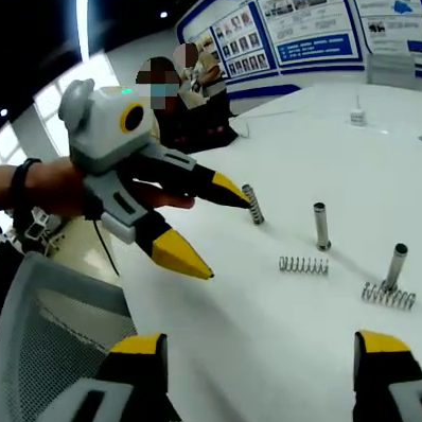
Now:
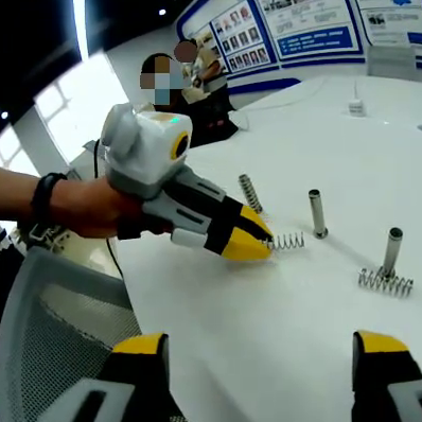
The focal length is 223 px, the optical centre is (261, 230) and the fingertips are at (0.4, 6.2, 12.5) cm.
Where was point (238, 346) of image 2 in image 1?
[238, 354]
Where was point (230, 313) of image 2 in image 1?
[231, 322]
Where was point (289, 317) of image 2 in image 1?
[292, 329]
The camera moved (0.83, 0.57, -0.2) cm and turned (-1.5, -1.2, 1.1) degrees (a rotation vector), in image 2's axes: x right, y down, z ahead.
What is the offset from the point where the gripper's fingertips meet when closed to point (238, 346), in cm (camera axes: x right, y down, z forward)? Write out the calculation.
In image 1: (238, 354)
Lens distortion: too large to triangulate
Depth ≈ 18.2 cm
Right of the camera ≈ -2.1 cm
Down from the camera ≈ 10.4 cm
From the fingertips = (right, down, depth) - fingertips = (-2.1, 10.4, 18.2) - (0.4, 6.2, 12.5) = (-2.5, 4.2, 5.7) cm
Between the fingers? no
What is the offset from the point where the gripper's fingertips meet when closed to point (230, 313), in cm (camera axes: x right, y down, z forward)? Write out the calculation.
In image 1: (231, 322)
Lens distortion: small
Corrected for the turn = (231, 322) rotated by (1.5, 1.2, -1.1) degrees = (238, 316)
Parallax in x = 238 - 230 = 8 px, too small to triangulate
Depth ≈ 20.9 cm
Right of the camera ≈ -3.1 cm
Down from the camera ≈ 8.2 cm
From the fingertips = (right, down, depth) - fingertips = (-3.1, 8.2, 20.9) - (0.4, 6.2, 12.5) = (-3.5, 2.0, 8.4) cm
Between the fingers? no
